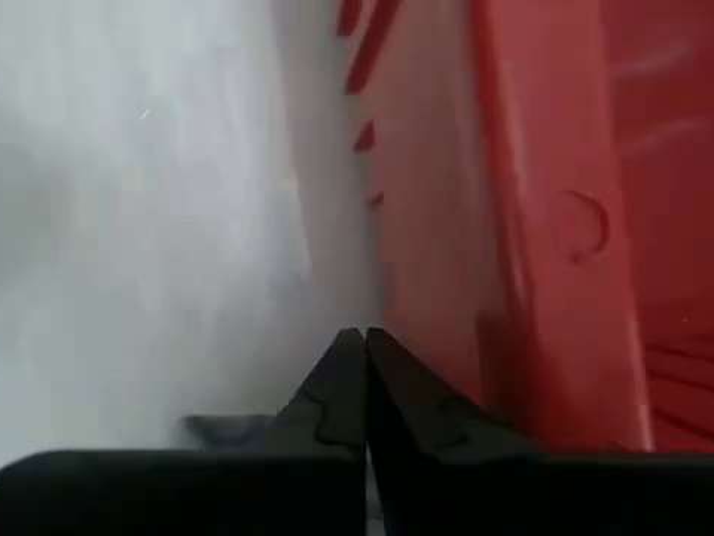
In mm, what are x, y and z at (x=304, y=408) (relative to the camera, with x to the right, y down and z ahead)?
(-8, 20, 68)

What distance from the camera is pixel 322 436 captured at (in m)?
0.061

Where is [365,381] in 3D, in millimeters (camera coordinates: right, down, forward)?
(1, 19, 80)

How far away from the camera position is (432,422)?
0.067 m

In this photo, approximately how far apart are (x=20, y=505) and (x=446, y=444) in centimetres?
4.6

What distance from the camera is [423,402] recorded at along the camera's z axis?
7.2 centimetres

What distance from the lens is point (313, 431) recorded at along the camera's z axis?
0.062 m

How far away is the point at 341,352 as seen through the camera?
3.59 inches

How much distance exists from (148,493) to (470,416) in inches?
1.82

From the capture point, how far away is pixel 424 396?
74mm

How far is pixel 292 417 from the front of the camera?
0.066 m

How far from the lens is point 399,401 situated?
0.073 m

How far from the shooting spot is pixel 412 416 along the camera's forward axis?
69 millimetres

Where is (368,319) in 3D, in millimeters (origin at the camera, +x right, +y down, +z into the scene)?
(6, 29, 270)
